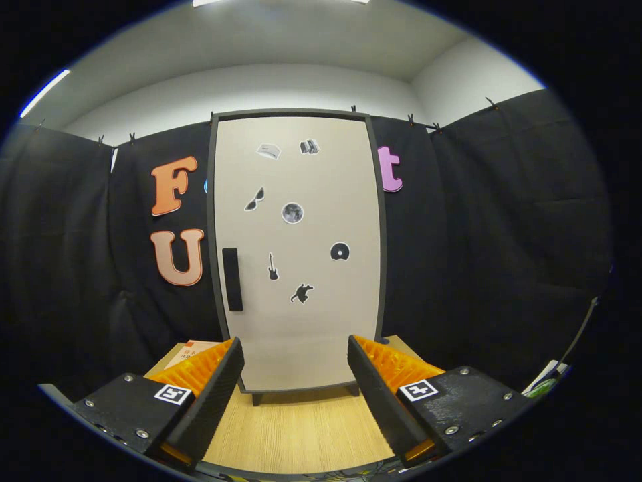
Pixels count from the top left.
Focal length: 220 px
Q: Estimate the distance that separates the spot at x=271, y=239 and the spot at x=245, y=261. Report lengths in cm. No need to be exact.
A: 7 cm
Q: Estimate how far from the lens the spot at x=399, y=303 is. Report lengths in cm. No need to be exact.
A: 113 cm
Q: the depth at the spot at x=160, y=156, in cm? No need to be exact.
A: 80 cm
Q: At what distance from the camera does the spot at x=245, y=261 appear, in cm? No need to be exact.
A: 37 cm
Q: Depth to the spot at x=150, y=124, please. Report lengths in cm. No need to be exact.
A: 80 cm
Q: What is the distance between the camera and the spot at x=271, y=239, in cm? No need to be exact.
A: 38 cm
